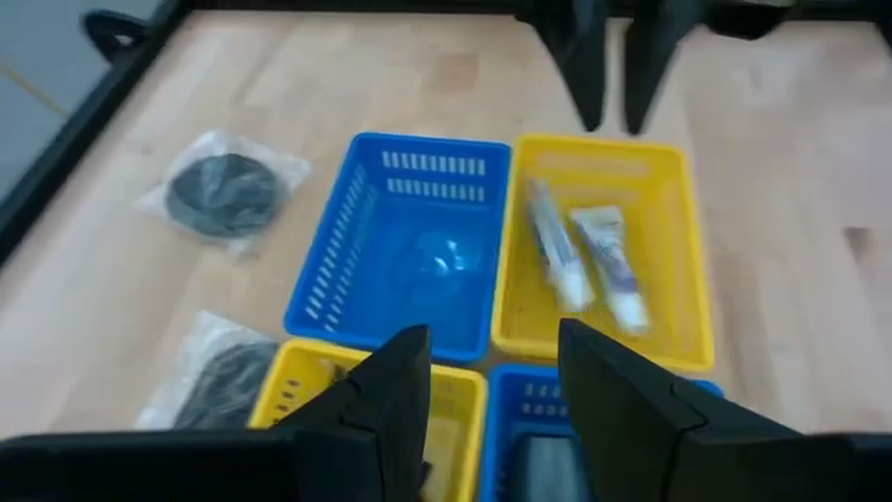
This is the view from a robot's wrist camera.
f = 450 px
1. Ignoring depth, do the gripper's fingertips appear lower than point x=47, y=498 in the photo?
Nope.
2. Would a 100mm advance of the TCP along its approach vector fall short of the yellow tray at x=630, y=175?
yep
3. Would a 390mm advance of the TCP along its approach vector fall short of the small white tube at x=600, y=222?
nope
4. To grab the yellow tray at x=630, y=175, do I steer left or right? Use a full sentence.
Relative to my fingers, the yellow tray at x=630, y=175 is on my right.
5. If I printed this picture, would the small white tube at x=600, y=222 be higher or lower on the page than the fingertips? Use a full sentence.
In the picture, the small white tube at x=600, y=222 appears higher than the fingertips.
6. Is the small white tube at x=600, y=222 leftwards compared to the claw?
nope
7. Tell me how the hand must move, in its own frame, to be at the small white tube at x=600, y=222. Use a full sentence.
Using the gripper's own axes, the move from the fingertips to the small white tube at x=600, y=222 is 95mm to the right, 31mm down and 211mm forward.
